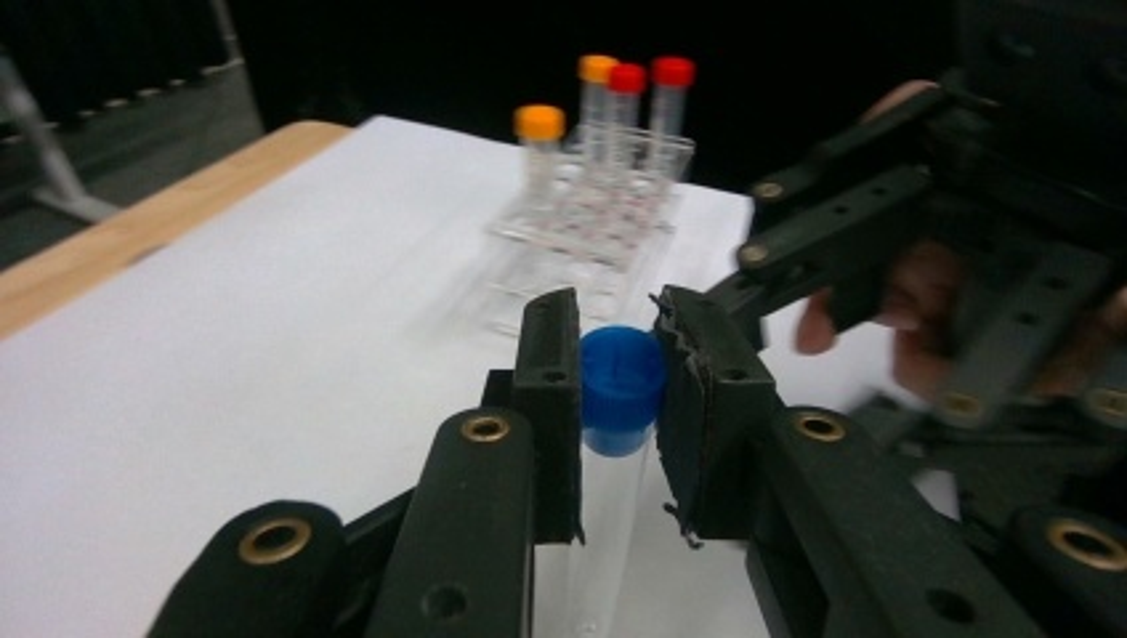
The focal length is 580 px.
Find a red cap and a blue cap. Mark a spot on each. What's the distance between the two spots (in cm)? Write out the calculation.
Red cap: at (628, 73), depth ≈ 33.7 cm
Blue cap: at (620, 352), depth ≈ 9.0 cm
Offset across the image ≈ 15.3 cm
Depth offset = 33.7 - 9.0 = 24.7 cm
Distance = √(offset across the image² + depth offset²) = √(15.3² + 24.7²) = 29.1 cm
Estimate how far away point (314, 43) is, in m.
1.31
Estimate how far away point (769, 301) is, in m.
0.15
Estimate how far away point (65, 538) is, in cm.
23.9
